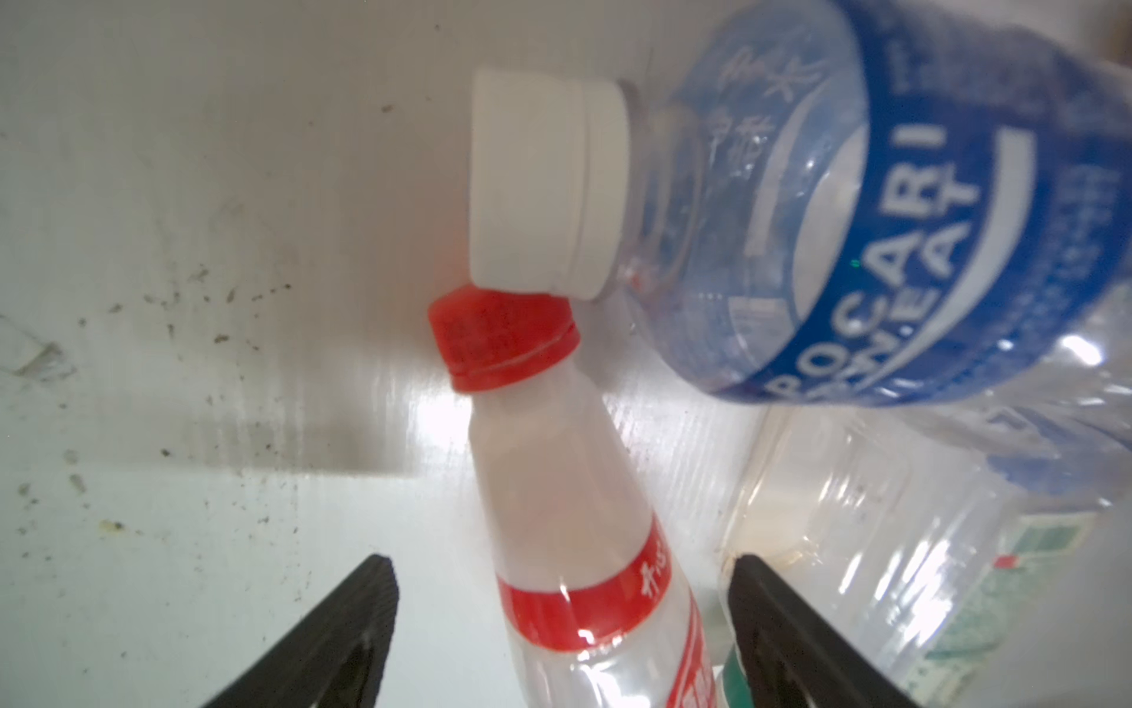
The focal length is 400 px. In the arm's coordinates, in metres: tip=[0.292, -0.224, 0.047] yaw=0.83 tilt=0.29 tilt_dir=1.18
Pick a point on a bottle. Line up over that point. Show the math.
Bottle: at (595, 593)
Going straight down, the gripper lands at: (565, 576)
Offset right in the picture ≈ 0.003 m
Offset up in the picture ≈ 0.007 m (measured in the arm's xy plane; from this camera angle, the point appears below the landing spot)
Picture right, in the arm's axes = (cos(yaw), sin(yaw)) = (cos(0.83), sin(0.83)) = (0.675, 0.738)
Picture up, in the arm's axes = (-sin(yaw), cos(yaw)) = (-0.738, 0.675)
Move = offset right × picture right + offset up × picture up = 0.003 × (0.675, 0.738) + 0.007 × (-0.738, 0.675) = (-0.003, 0.007) m
New position = tip + move = (0.292, -0.224) + (-0.003, 0.007) = (0.289, -0.217) m
Distance to move = √((-0.003)² + 0.007²) = 0.008 m
Lined up to begin with (within 0.02 m)? 0.008 < 0.02, so yes
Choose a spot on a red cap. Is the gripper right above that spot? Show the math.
Red cap: at (504, 335)
Going straight down, the gripper lands at: (565, 576)
Offset right in the picture ≈ -0.011 m
Offset up in the picture ≈ 0.058 m
Picture right, in the arm's axes = (cos(yaw), sin(yaw)) = (cos(0.83), sin(0.83)) = (0.675, 0.738)
Picture up, in the arm's axes = (-sin(yaw), cos(yaw)) = (-0.738, 0.675)
Move = offset right × picture right + offset up × picture up = -0.011 × (0.675, 0.738) + 0.058 × (-0.738, 0.675) = (-0.050, 0.031) m
New position = tip + move = (0.292, -0.224) + (-0.050, 0.031) = (0.242, -0.193) m
Distance to move = √((-0.050)² + 0.031²) = 0.059 m
Lined up (within 0.02 m)? 0.059 ≥ 0.02, so no
